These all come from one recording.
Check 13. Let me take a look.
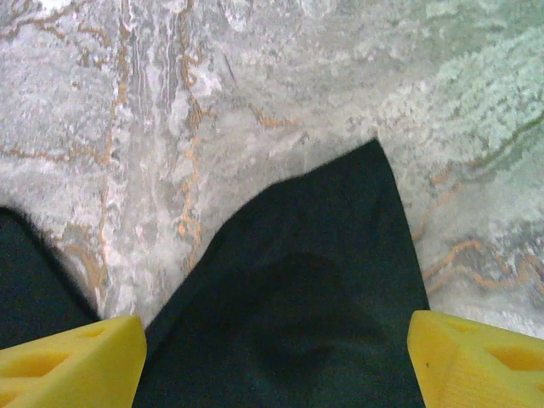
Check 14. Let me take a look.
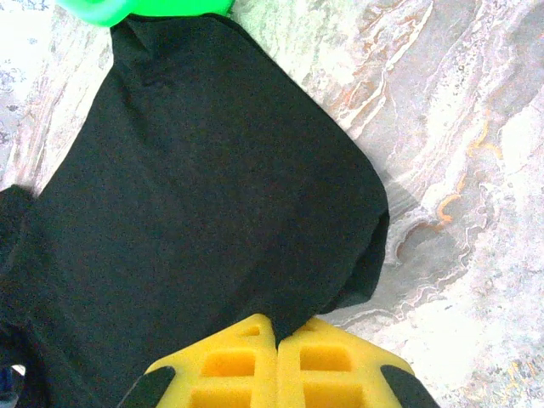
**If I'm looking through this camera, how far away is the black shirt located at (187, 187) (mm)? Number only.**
293

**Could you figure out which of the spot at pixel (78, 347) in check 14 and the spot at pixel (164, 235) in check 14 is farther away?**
spot at pixel (78, 347) in check 14

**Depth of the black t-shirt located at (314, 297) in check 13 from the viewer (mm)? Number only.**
127

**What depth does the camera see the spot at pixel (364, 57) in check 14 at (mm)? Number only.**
211

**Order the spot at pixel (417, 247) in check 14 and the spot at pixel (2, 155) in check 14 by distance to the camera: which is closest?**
spot at pixel (417, 247) in check 14

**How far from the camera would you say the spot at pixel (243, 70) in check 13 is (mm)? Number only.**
126

